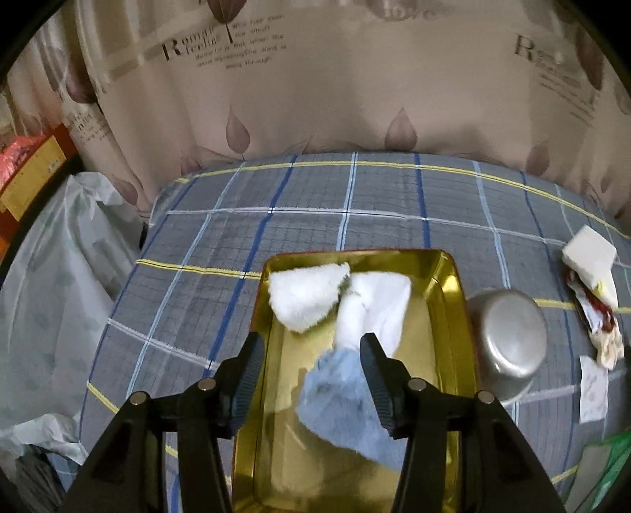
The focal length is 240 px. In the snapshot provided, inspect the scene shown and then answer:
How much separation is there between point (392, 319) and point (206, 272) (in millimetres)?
225

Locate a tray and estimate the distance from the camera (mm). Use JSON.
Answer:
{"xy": [454, 300], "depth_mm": 182}

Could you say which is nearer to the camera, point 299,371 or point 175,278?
point 299,371

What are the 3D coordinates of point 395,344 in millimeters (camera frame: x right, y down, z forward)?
(67, 58, 179)

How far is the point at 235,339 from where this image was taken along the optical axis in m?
0.232

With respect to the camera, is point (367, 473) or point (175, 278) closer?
point (367, 473)

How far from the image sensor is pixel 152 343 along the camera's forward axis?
24.0 cm

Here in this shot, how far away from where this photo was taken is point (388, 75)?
241 millimetres

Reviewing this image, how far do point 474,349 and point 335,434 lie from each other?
12.0 cm

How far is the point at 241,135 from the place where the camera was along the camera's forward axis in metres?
0.382

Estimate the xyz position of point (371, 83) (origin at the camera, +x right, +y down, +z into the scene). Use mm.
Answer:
(85, -266, 259)

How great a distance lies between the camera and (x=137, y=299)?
282 mm

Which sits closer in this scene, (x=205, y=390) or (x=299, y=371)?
(x=205, y=390)

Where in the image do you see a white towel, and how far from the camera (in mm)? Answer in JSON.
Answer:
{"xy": [307, 296], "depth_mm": 186}

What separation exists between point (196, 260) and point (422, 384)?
306mm

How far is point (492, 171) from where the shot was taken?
29.8 centimetres

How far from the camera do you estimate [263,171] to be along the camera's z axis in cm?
38.9

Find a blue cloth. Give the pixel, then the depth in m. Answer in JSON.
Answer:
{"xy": [339, 402], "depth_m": 0.156}

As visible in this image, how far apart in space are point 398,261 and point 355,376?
10.9 cm

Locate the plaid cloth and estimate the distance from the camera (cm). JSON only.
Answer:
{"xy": [315, 221], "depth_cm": 30.3}

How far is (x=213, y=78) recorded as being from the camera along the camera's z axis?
0.280 meters

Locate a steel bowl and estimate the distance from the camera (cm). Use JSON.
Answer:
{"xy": [509, 339], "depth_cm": 14.8}
